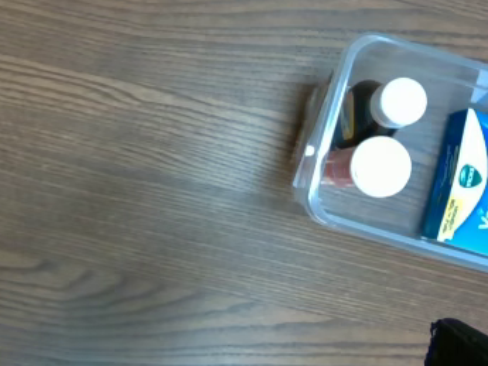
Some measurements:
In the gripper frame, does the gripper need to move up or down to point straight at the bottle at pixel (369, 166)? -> down
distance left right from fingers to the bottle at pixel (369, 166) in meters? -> 0.093 m to the right
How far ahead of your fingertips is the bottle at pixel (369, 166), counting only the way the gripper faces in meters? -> approx. 0.166 m
